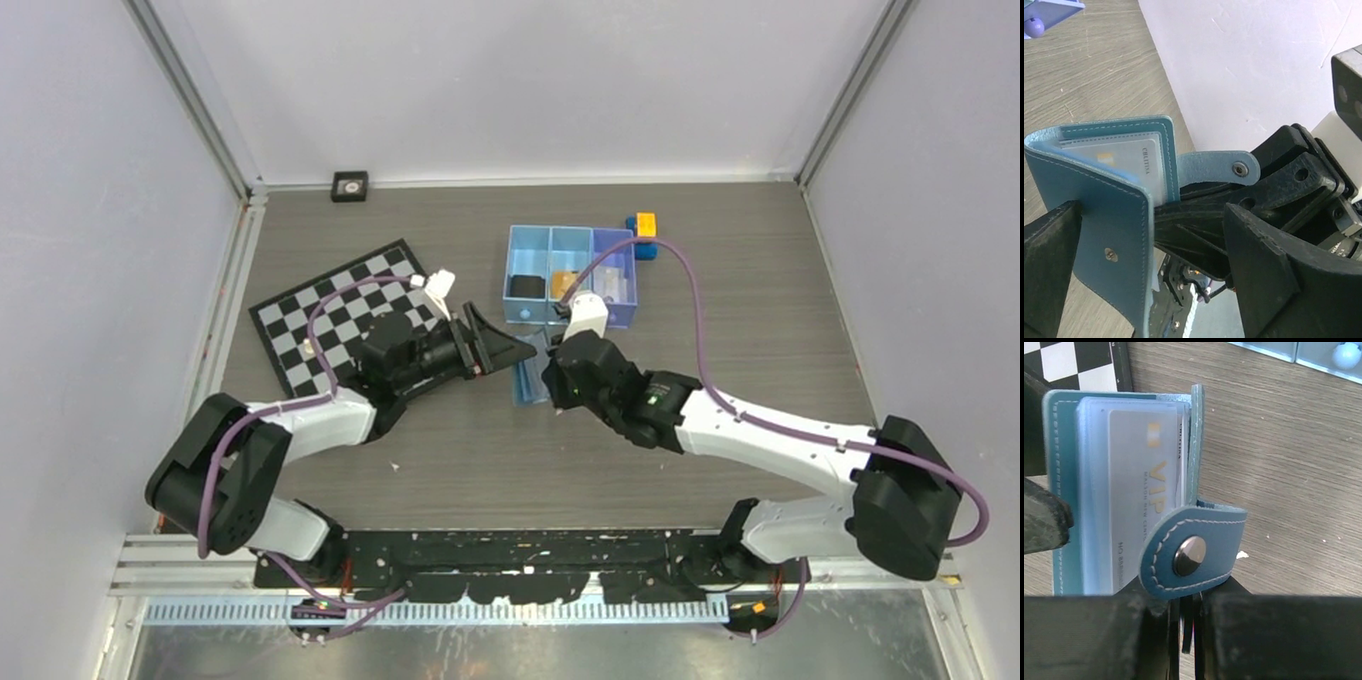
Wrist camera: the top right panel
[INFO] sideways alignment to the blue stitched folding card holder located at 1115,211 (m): left 0.014
